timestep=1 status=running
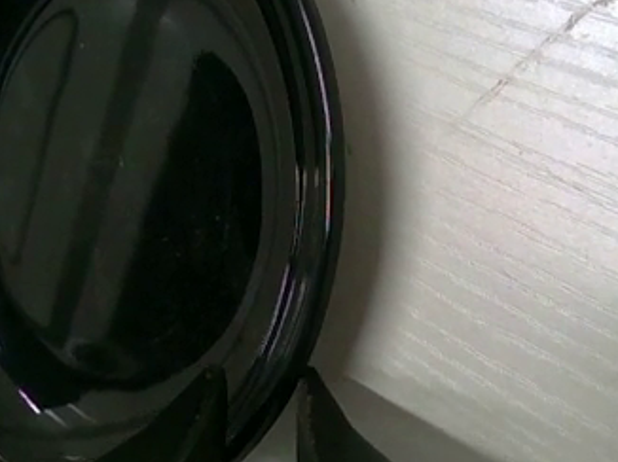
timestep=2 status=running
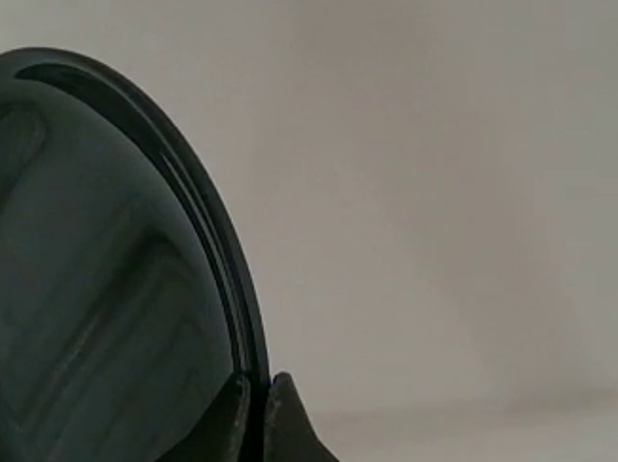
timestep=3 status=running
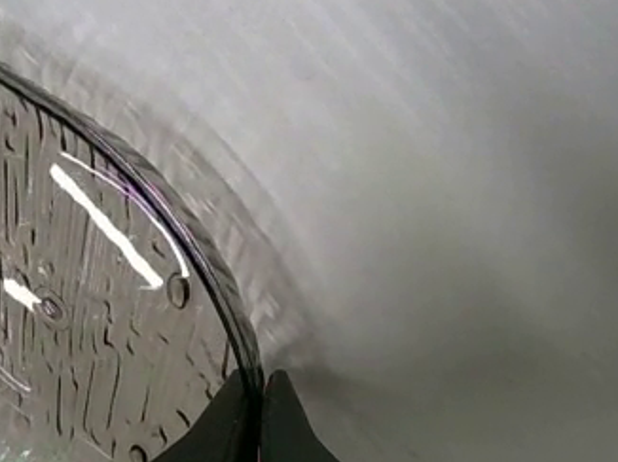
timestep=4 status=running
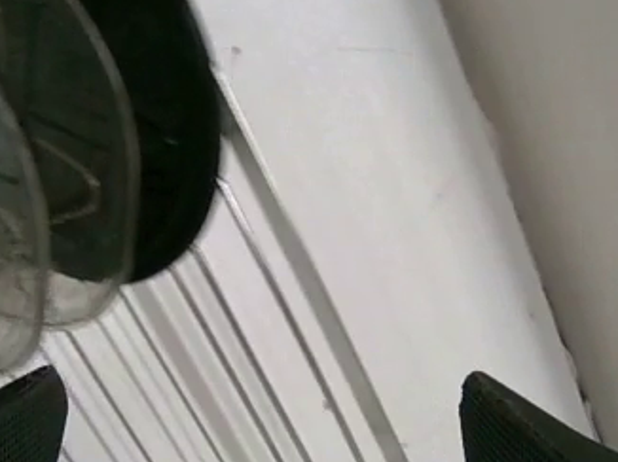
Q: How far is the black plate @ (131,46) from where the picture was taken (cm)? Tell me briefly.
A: I'd estimate 23.0 cm.
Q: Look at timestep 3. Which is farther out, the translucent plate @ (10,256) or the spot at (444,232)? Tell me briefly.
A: My answer is the translucent plate @ (10,256).
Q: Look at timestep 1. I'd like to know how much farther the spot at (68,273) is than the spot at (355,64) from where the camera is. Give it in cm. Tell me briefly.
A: 4.0 cm more distance.
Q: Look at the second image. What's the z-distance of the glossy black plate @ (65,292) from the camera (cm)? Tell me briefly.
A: Approximately 17.7 cm.
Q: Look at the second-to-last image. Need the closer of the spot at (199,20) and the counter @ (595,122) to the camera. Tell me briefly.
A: The closer one is the counter @ (595,122).
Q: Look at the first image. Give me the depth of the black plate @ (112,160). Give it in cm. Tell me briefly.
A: Roughly 17.7 cm from the viewpoint.
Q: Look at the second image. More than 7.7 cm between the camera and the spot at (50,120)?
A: Yes
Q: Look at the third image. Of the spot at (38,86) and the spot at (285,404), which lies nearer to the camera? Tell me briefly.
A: It looks like the spot at (285,404) is nearer.
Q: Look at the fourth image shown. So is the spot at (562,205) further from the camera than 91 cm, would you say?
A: No
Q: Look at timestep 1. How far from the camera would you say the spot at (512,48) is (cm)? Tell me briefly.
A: About 13.0 cm.
